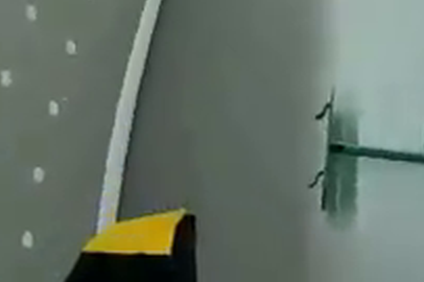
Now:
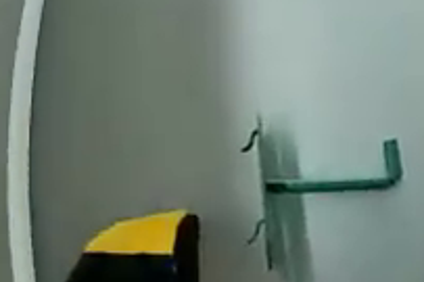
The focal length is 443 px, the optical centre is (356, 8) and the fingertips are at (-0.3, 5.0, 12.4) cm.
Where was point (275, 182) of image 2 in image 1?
[338, 144]
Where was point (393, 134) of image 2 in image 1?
out of view
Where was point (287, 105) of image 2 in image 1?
[355, 87]
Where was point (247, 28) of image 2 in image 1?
[331, 29]
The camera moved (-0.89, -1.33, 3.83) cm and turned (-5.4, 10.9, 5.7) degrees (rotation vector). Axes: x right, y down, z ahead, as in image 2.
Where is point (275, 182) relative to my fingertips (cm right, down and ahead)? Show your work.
Same point in image 1: (338, 144)
Lens distortion: too large to triangulate
Estimated depth ~ 12.3 cm
Right of the camera ~ -2.4 cm
Down from the camera ~ 5.2 cm
From the fingertips = (right, down, depth) - fingertips = (-2.4, 5.2, 12.3) - (-0.3, 5.0, 12.4) = (-2.1, 0.2, -0.1) cm
Between the fingers? maybe
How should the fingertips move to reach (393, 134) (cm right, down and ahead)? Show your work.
Same point in image 1: out of view, so can't triangulate
Estimated depth ~ 13.2 cm
Right of the camera ~ 1.2 cm
Down from the camera ~ 3.9 cm
From the fingertips = (right, down, depth) - fingertips = (1.2, 3.9, 13.2) - (-0.3, 5.0, 12.4) = (1.5, -1.1, 0.8) cm
Between the fingers? maybe
